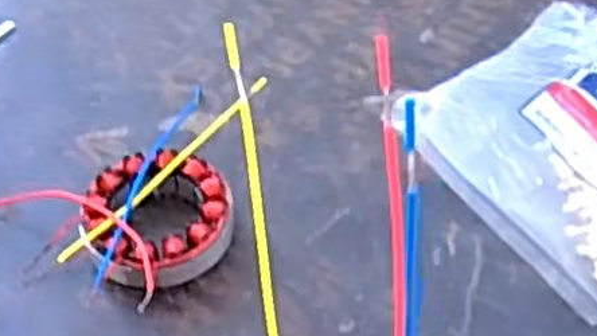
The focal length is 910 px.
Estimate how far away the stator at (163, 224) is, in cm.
53.0
